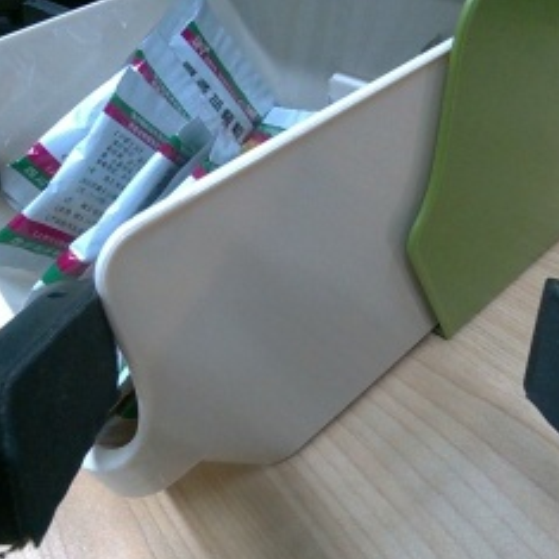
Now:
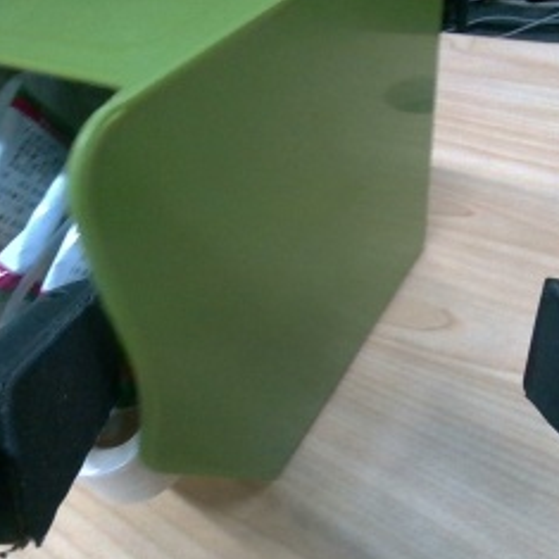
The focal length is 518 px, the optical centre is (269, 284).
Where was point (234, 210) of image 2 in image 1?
[515, 77]
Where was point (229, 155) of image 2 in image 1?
[528, 34]
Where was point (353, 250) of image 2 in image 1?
[558, 165]
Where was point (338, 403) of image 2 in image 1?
[506, 298]
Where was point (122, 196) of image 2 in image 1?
[479, 30]
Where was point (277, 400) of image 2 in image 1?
[476, 260]
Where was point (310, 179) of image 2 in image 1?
[558, 82]
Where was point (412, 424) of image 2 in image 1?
out of view
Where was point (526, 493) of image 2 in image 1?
out of view
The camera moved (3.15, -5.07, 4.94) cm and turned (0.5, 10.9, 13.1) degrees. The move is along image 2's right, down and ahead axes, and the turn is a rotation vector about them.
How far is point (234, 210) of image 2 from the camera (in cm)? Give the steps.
Match in image 1: (515, 77)
Lens distortion: small
Without the rotation = (515, 77) rotated by (-0.5, -10.9, -13.1) degrees = (355, 58)
Shift in y = 58 - 210 = -152 px
Pixels from centre = 58 - 284 = -226 px
Depth = (focal length · move down - pixels from centre · move ahead) / shift = (518 · (-5.07) - (-226) · 4.94) / (-152) = (-2626.26 - (-1116.44)) / (-152) = -1509.82 / (-152) = 9.9 cm
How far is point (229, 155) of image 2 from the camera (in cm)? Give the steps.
Match in image 1: (528, 34)
Lens distortion: small
Without the rotation = (528, 34) rotated by (-0.5, -10.9, -13.1) degrees = (357, 17)
Shift in y = 17 - 155 = -138 px
Pixels from centre = 17 - 284 = -267 px
Depth = (focal length · move down - pixels from centre · move ahead) / shift = (518 · (-5.07) - (-267) · 4.94) / (-138) = (-2626.26 - (-1318.98)) / (-138) = -1307.28 / (-138) = 9.5 cm
